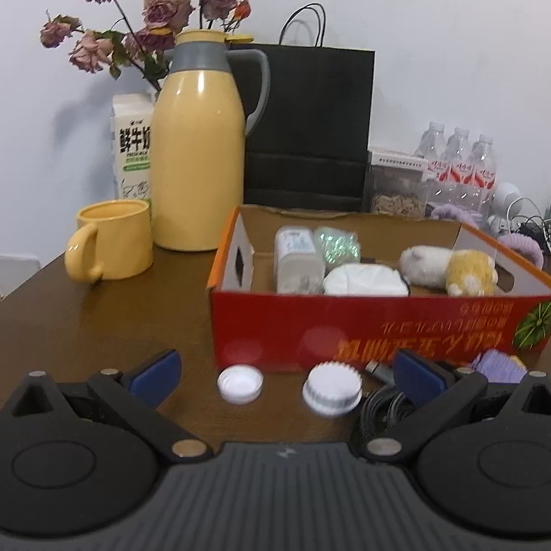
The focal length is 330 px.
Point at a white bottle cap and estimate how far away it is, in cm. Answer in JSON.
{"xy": [333, 387], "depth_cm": 21.1}
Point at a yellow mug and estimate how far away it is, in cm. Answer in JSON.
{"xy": [112, 246], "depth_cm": 34.1}
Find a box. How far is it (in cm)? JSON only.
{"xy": [261, 328], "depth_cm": 22.0}
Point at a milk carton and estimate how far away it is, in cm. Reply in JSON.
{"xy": [132, 111], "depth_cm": 45.8}
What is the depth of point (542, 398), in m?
0.07
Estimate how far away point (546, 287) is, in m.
0.27
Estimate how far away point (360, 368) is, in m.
0.24
